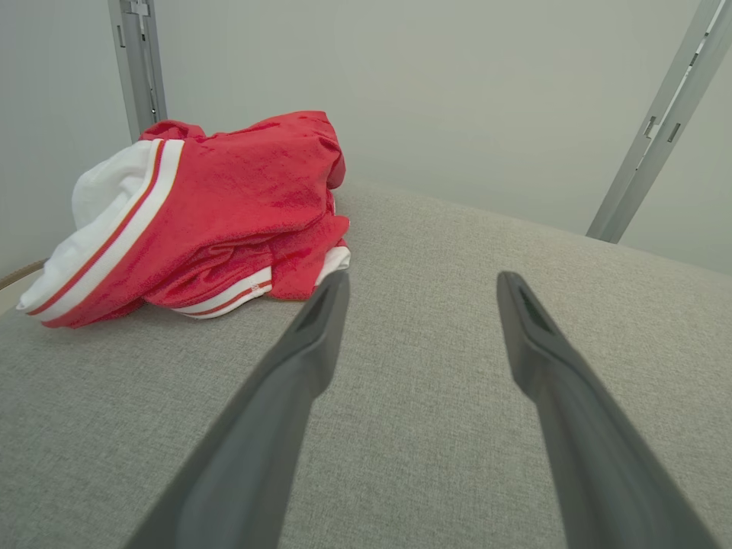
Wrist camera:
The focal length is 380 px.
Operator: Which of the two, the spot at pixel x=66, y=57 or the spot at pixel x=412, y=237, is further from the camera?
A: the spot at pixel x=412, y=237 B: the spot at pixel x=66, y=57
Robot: B
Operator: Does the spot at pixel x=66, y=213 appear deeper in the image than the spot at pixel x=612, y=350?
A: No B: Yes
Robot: B
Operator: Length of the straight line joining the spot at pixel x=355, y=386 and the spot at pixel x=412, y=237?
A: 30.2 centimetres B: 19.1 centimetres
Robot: B
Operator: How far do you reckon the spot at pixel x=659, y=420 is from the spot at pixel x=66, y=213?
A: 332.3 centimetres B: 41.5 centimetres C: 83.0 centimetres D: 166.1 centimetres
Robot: C
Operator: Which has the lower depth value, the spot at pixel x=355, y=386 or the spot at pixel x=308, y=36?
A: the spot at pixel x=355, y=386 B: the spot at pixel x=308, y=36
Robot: A
